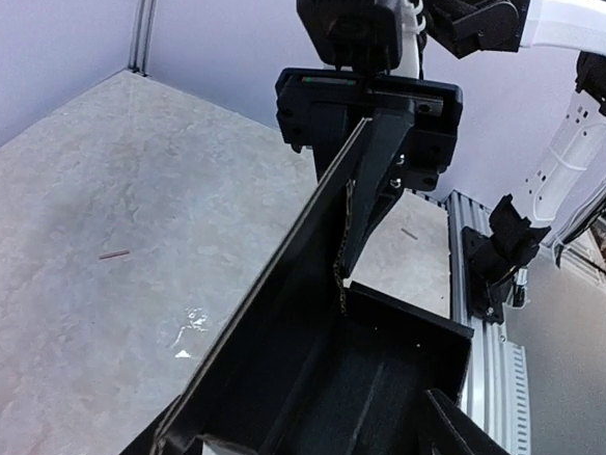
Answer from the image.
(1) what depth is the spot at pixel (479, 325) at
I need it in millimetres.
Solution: About 485 millimetres.
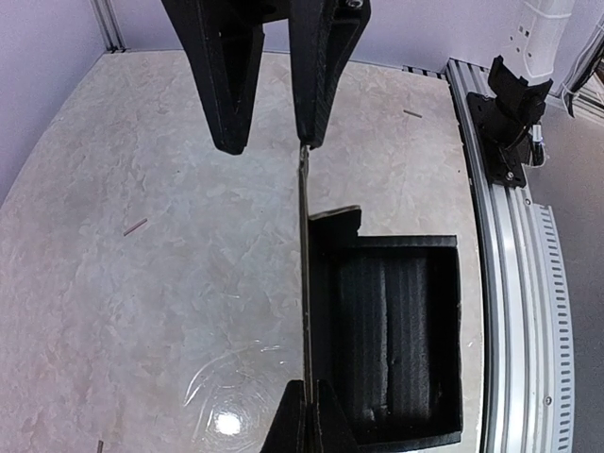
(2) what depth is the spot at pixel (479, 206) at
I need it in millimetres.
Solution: About 414 millimetres.
